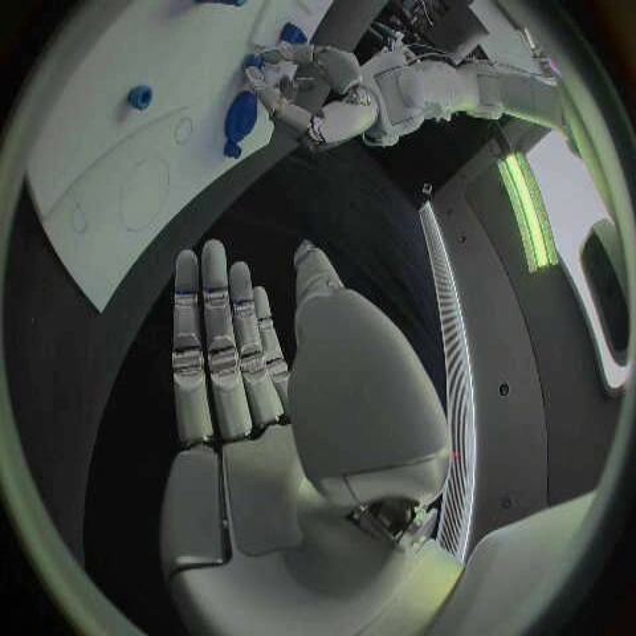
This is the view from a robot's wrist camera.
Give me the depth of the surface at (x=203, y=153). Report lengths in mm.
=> about 162 millimeters
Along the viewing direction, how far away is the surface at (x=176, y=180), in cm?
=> about 14.6 centimeters
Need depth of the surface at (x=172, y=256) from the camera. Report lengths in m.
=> about 0.227 meters
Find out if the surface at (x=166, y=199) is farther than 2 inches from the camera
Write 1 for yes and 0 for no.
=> 1
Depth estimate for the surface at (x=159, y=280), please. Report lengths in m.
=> about 0.213 meters
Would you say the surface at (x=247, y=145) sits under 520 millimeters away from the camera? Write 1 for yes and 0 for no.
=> 1
